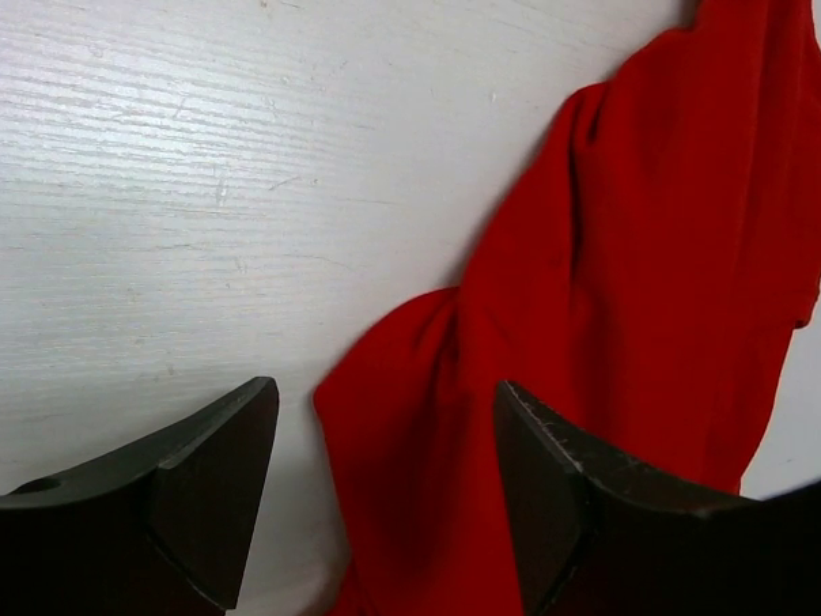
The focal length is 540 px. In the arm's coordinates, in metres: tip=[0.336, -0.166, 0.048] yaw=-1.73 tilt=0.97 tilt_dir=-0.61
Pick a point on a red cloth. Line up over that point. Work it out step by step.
Red cloth: at (630, 272)
Where the gripper would land: (334, 377)
Offset right in the image ≈ 0.120 m
Offset up in the image ≈ 0.037 m
Image right, in the arm's axes = (cos(yaw), sin(yaw)) = (cos(-1.73), sin(-1.73)) = (-0.159, -0.987)
Image up, in the arm's axes = (-sin(yaw), cos(yaw)) = (0.987, -0.159)
Move = offset right × image right + offset up × image up = 0.120 × (-0.159, -0.987) + 0.037 × (0.987, -0.159) = (0.017, -0.124) m
Target = tip + move = (0.336, -0.166) + (0.017, -0.124) = (0.353, -0.290) m
Distance to move = √(0.017² + (-0.124)²) = 0.125 m
Lined up before the move (within 0.02 m)? 0.125 ≥ 0.02, so no
